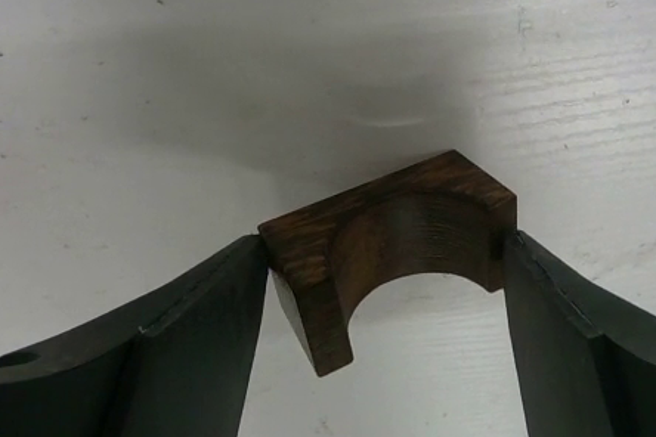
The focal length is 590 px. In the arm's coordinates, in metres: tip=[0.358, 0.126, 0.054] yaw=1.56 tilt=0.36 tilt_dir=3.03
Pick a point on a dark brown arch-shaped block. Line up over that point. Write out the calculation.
Dark brown arch-shaped block: pixel (433, 217)
Where the gripper would land: (384, 241)
Offset right in the image: about 0.013 m
Offset up in the image: about 0.005 m
Image right, in the arm's axes = (cos(yaw), sin(yaw)) = (cos(1.56), sin(1.56)) = (0.011, 1.000)
Image up, in the arm's axes = (-sin(yaw), cos(yaw)) = (-1.000, 0.011)
Move = offset right * image right + offset up * image up = 0.013 * (0.011, 1.000) + 0.005 * (-1.000, 0.011) = (-0.005, 0.013) m
Target = tip + move = (0.358, 0.126) + (-0.005, 0.013) = (0.353, 0.139) m
Distance to move = sqrt((-0.005)^2 + 0.013^2) = 0.014 m
Lined up before the move (within 0.02 m)? 0.014 < 0.02, so yes
